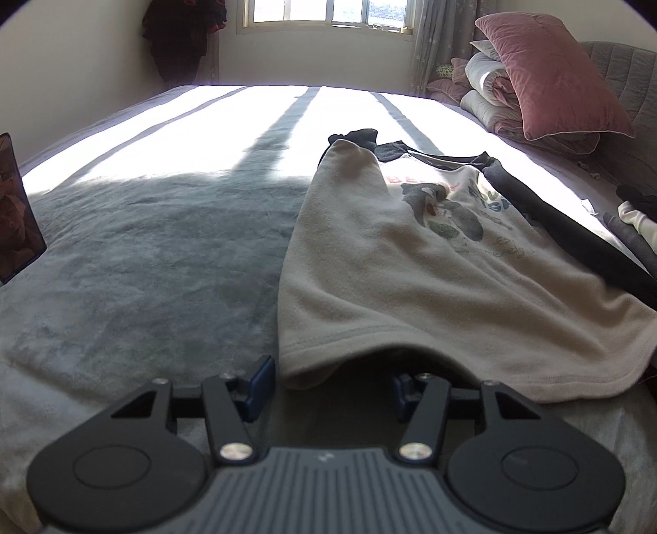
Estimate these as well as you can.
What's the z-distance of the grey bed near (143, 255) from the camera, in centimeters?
About 22 cm.
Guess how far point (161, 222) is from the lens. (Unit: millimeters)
About 259 mm.
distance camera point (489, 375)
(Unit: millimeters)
About 145 mm.
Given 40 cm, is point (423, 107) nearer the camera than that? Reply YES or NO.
NO.
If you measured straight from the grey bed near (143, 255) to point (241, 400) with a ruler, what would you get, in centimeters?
About 19 cm.
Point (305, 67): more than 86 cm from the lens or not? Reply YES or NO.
YES.
